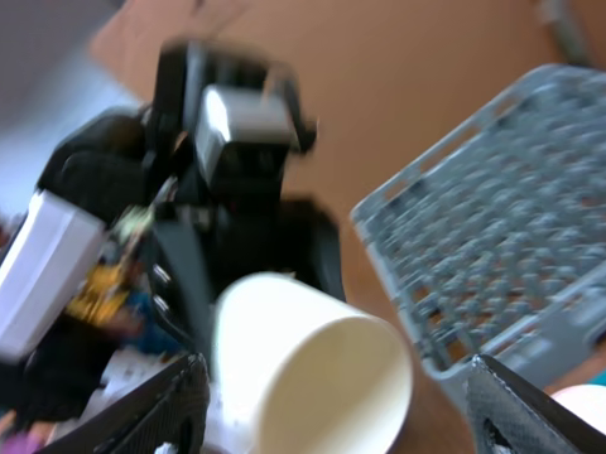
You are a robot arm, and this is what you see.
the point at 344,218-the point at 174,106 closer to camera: The point at 174,106
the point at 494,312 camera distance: 56.7 cm
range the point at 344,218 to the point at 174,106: 75.3 cm
